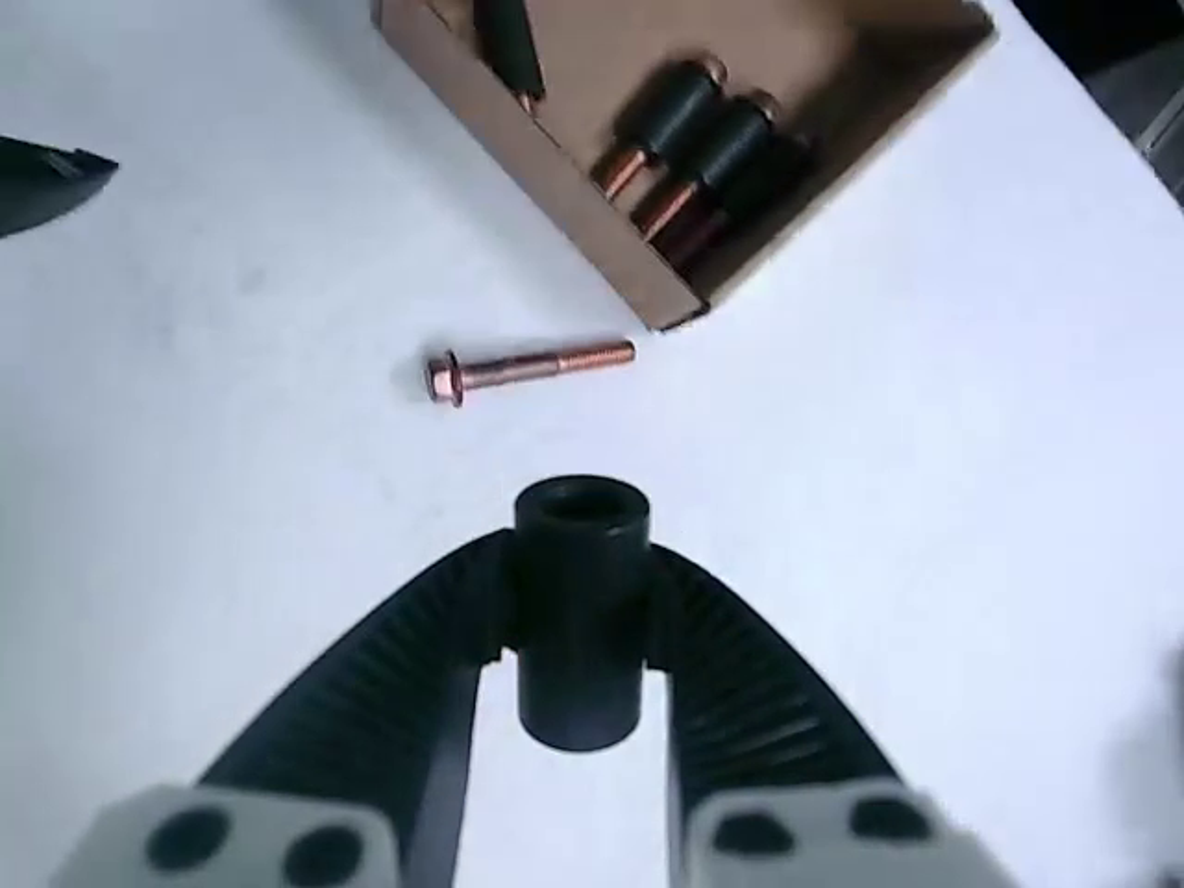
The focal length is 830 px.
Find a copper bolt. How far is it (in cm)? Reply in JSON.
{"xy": [528, 367], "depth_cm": 28.6}
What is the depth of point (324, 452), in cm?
27.4
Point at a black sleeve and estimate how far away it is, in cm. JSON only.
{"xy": [583, 631], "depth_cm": 12.5}
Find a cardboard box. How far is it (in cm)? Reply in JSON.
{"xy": [557, 195], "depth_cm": 27.9}
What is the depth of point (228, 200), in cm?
26.9
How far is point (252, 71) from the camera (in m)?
0.27
